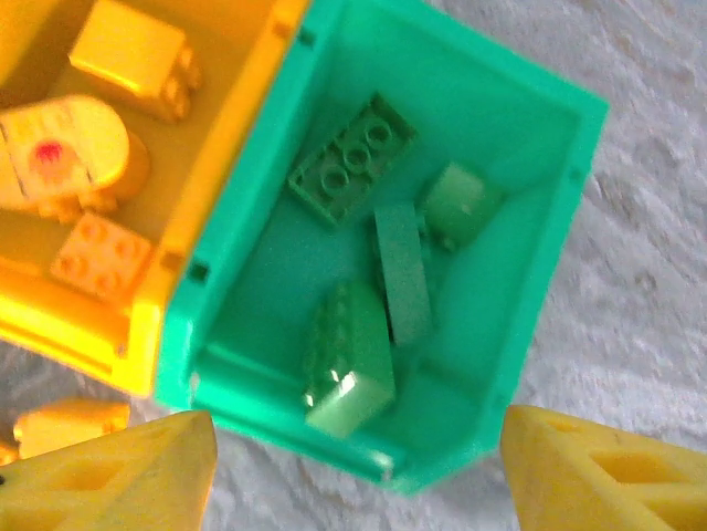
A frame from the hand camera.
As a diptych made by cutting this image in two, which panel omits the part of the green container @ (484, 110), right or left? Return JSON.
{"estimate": "left"}
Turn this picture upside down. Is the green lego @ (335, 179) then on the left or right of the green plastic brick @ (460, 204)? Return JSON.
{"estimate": "right"}
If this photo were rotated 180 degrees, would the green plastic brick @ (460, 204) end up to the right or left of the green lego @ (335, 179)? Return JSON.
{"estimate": "left"}
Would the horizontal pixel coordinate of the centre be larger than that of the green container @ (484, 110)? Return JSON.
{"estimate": "no"}
